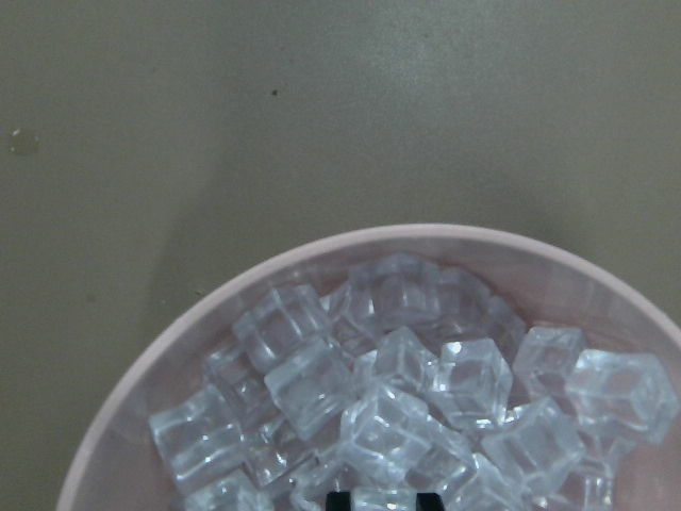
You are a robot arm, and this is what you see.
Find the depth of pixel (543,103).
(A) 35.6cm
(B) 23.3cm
(B)
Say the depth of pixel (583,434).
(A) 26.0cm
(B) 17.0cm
(B)
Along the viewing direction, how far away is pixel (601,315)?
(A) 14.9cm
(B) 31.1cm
(A)
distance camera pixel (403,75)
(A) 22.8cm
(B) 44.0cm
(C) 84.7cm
(A)
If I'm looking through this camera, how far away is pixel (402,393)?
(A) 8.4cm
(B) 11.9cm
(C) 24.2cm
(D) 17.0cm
(D)
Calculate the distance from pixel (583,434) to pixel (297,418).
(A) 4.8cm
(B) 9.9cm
(B)
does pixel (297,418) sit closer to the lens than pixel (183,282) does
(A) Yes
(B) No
(A)
